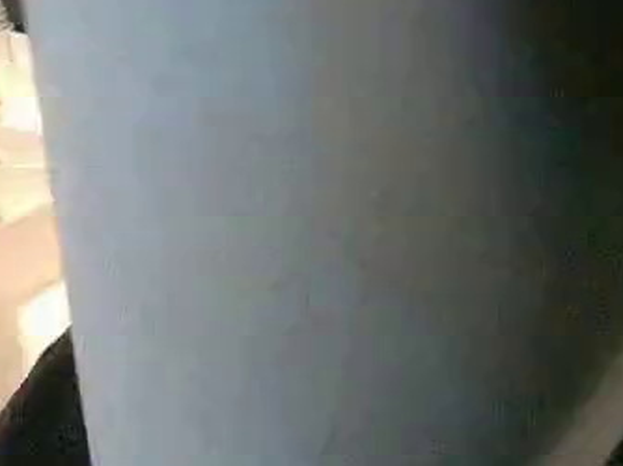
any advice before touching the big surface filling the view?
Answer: Back the camera off for a clearer look first, then make contact slowly and with light force.
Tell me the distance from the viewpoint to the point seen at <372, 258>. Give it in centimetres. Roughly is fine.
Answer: 5 centimetres
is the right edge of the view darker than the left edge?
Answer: Yes, the right edge is mostly in shadow while the left has bright patches.
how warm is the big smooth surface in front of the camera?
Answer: Can't tell its temperature from a photo.
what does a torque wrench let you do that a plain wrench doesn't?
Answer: It lets you tighten a fastener to a set torque.
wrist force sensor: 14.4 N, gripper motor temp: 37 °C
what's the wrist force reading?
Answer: 14.4 N
